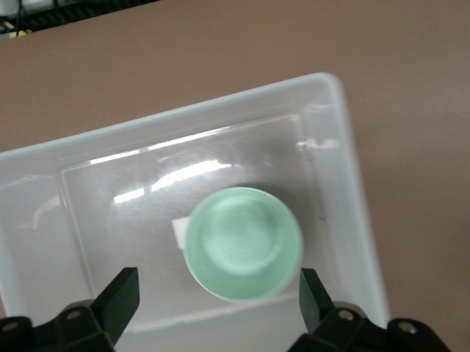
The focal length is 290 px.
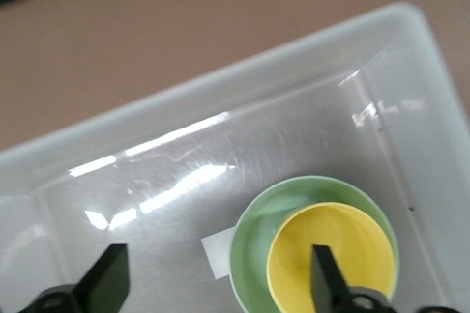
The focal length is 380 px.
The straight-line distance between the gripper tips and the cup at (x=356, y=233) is 0.119 meters.
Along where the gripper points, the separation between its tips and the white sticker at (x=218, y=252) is 0.145 meters.
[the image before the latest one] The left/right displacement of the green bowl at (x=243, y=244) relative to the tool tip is 0.017 meters right.
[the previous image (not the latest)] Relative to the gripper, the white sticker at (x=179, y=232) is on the left.
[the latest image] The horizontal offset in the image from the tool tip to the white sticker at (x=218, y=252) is 0.010 meters left.
